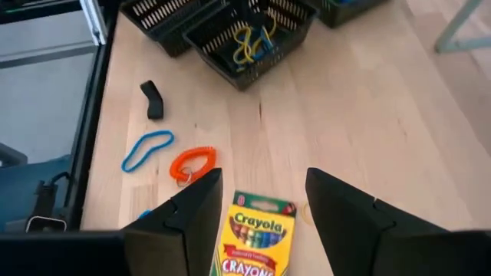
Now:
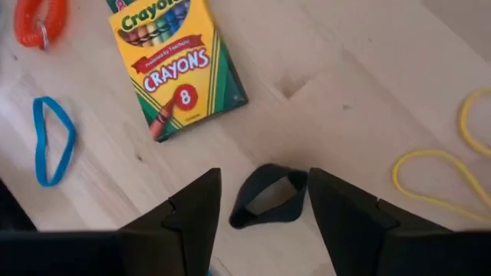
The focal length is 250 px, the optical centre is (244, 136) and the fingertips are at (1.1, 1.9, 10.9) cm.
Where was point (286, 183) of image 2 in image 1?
out of view
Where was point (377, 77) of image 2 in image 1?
out of view
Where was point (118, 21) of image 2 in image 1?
[234, 211]
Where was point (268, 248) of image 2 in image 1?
out of view
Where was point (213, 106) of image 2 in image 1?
out of view
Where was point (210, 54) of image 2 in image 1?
out of view
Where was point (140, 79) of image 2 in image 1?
[223, 257]
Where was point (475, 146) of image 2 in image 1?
out of view
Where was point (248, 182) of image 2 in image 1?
out of view
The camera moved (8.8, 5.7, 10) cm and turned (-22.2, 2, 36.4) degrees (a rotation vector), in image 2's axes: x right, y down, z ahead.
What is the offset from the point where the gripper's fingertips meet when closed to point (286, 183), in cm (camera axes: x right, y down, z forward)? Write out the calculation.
In image 1: out of view, so can't triangulate
Depth ≈ 16.4 cm
Right of the camera = (x - centre x) * depth / focal length = (286 - 244) * 16.4 / 250 = 2.8 cm
Down from the camera = (y - centre y) * depth / focal length = (183 - 136) * 16.4 / 250 = 3.1 cm
Offset = (right, down, depth) - fingertips = (2.8, 3.1, 16.4) - (1.1, 1.9, 10.9) = (1.7, 1.2, 5.5) cm
Between the fingers? no
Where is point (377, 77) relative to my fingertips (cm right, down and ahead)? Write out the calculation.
In image 1: out of view, so can't triangulate
Depth ≈ 15.1 cm
Right of the camera = (x - centre x) * depth / focal length = (377 - 244) * 15.1 / 250 = 8.0 cm
Down from the camera = (y - centre y) * depth / focal length = (77 - 136) * 15.1 / 250 = -3.6 cm
Offset = (right, down, depth) - fingertips = (8.0, -3.6, 15.1) - (1.1, 1.9, 10.9) = (6.9, -5.5, 4.2) cm
Between the fingers? no
